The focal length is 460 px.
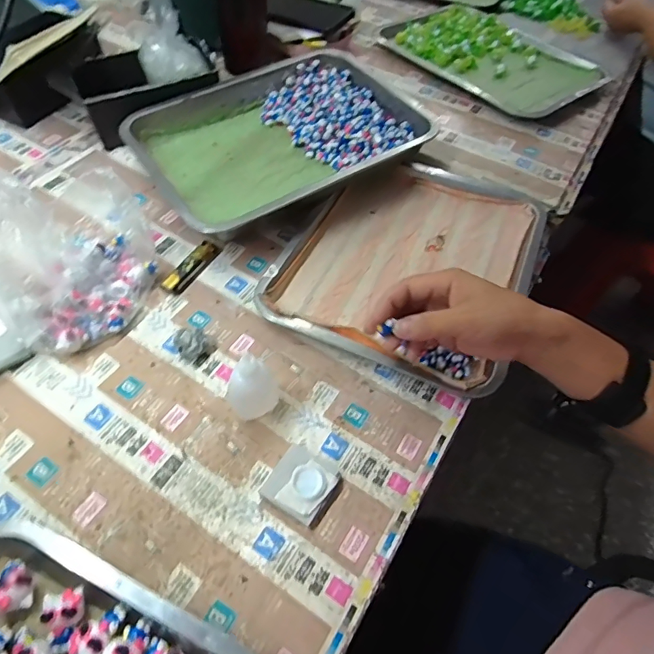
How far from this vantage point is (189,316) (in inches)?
18.95

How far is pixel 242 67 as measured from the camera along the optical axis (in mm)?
697

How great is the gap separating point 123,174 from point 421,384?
46.0cm

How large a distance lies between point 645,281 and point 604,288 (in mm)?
132

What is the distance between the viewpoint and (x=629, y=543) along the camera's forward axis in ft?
3.29

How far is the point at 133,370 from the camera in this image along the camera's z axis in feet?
1.45

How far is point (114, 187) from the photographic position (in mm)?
475

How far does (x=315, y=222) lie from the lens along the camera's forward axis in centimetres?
55.7

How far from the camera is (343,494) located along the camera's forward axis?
0.38 m

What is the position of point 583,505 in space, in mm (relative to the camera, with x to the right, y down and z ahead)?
(572, 398, 1028)

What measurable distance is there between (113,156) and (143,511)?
47.6 cm

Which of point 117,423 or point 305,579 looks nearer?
point 305,579

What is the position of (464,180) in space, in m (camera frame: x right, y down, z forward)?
(0.175, -0.187, 0.588)

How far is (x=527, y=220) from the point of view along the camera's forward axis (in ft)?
1.82

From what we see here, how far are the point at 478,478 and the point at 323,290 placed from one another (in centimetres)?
80.6

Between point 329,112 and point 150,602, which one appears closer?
point 150,602

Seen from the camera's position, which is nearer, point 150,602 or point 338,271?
point 150,602

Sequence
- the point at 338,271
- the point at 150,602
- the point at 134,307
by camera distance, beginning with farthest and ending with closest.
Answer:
the point at 338,271 → the point at 134,307 → the point at 150,602

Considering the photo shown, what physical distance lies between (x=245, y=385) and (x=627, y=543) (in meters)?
1.05

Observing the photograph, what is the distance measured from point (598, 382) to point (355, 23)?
27.11 inches

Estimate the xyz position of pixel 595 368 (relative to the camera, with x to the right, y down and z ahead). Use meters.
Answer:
(0.215, 0.033, 0.369)

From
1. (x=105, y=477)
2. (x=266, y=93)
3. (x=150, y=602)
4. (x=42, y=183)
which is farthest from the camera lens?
(x=266, y=93)

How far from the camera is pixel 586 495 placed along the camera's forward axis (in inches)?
40.38
